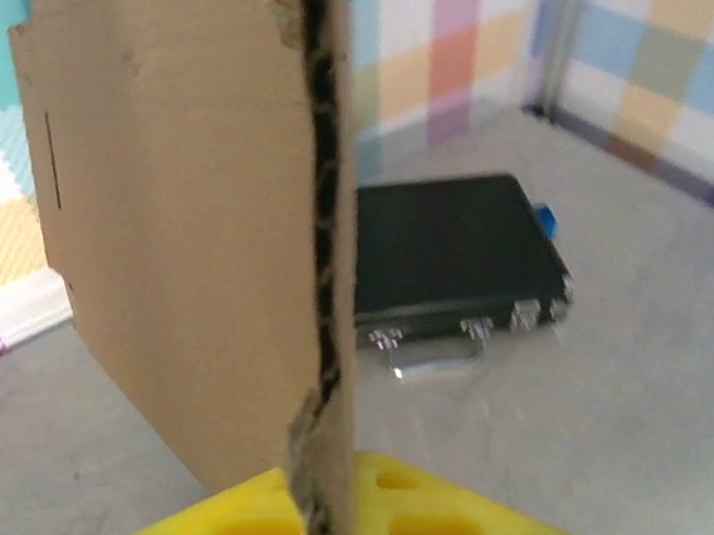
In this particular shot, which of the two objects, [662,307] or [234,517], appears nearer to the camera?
[234,517]

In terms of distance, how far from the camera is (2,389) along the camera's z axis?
1.943ft

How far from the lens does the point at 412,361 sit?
1.996ft

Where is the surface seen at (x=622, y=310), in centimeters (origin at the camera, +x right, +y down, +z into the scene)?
(29.4, 4.8, 65.4)

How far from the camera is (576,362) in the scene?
0.605 m

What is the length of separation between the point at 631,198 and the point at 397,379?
1.423 ft

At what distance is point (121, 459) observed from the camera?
536mm

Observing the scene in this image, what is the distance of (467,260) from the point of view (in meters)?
0.623

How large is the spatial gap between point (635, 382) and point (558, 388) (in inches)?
3.11

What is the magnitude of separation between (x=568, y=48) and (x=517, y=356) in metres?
0.554

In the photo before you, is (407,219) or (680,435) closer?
(680,435)

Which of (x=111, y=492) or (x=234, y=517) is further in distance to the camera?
(x=111, y=492)

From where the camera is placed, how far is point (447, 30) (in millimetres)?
782

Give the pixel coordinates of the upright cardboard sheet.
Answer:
(170,201)

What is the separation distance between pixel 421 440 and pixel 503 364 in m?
0.124

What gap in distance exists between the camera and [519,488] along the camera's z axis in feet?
1.683

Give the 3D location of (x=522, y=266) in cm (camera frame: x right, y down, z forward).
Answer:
(17.3, -0.2, 61.7)

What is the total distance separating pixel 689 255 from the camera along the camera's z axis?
0.714 m
